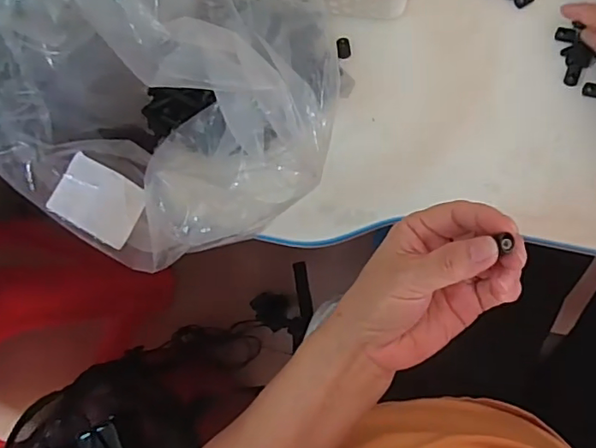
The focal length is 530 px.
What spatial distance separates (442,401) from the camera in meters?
0.43

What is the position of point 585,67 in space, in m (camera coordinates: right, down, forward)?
(0.225, -0.123, 0.394)

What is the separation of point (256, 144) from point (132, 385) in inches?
23.03

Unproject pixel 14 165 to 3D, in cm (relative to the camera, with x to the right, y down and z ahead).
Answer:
(-18.0, -3.8, 36.8)

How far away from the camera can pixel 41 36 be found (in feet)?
1.08

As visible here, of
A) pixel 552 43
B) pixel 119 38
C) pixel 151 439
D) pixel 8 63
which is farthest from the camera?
pixel 151 439

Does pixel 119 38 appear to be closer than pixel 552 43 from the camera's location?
Yes

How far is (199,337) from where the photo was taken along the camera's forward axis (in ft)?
3.37

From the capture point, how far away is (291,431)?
1.117 ft

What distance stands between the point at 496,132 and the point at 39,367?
1158mm

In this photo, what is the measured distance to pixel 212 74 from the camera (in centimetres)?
30.8

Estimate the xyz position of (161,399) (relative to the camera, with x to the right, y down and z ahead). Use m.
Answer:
(-0.191, 0.250, 0.797)

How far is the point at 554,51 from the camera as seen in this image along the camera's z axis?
1.313 feet

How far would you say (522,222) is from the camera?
0.40 meters

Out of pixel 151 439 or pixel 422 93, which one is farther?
pixel 151 439

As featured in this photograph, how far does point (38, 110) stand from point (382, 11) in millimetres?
264

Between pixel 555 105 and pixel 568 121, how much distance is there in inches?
0.62

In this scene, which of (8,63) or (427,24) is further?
(427,24)

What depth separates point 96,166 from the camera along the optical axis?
398mm

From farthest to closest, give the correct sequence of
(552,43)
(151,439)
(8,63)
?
(151,439) > (552,43) > (8,63)

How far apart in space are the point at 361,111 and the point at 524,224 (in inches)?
6.15

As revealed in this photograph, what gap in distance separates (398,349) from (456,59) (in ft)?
0.79

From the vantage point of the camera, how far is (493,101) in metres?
0.41
